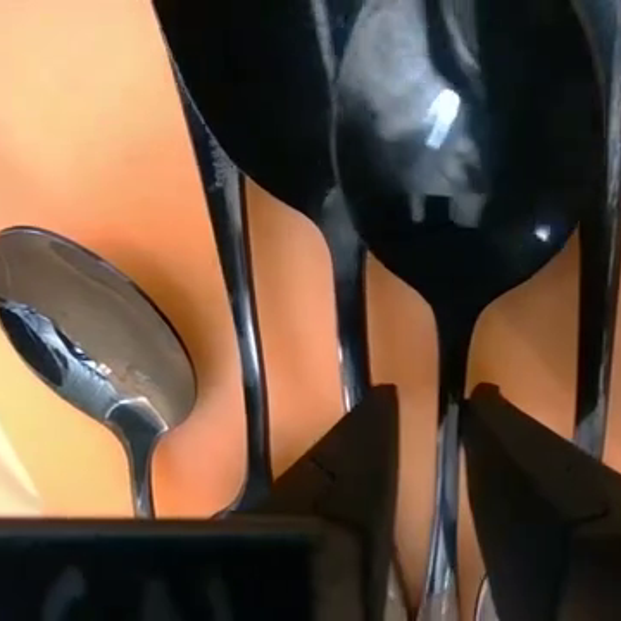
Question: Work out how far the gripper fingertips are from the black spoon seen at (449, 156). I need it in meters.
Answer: Approximately 0.049 meters.

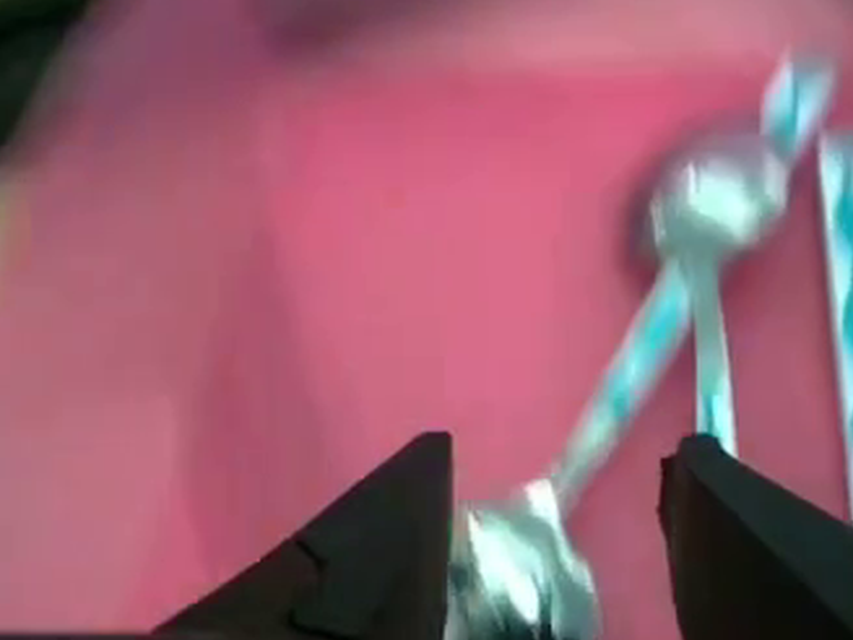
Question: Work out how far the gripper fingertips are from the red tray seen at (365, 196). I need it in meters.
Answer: Approximately 0.145 meters.

